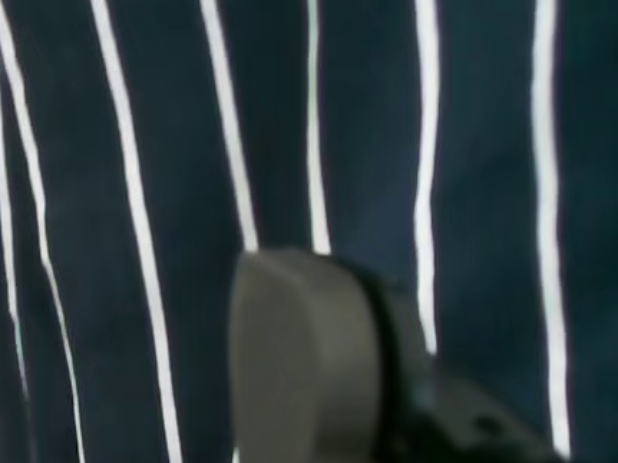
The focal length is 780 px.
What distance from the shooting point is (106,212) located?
205 mm

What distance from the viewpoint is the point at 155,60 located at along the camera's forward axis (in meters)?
0.204

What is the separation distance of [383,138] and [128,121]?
0.207 ft

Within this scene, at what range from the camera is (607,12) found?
195mm

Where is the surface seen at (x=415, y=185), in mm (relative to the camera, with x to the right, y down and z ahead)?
(23, -10, 198)

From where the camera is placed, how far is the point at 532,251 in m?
0.198

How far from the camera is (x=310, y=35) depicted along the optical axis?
0.657 feet

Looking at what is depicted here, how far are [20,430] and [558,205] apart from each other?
0.481ft

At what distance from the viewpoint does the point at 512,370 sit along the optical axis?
19.9 centimetres

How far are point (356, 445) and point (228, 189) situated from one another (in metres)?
0.126

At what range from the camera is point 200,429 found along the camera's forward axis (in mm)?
203

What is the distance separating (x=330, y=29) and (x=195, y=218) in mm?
54

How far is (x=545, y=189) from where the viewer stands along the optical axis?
197 mm

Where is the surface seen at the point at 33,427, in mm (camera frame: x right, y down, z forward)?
(-77, 55, 206)

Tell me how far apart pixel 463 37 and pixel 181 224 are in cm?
7.6

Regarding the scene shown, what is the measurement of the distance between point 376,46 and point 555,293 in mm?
70

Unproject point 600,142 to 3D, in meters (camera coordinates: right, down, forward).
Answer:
(0.060, -0.018, 0.196)

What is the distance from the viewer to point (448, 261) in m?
0.199
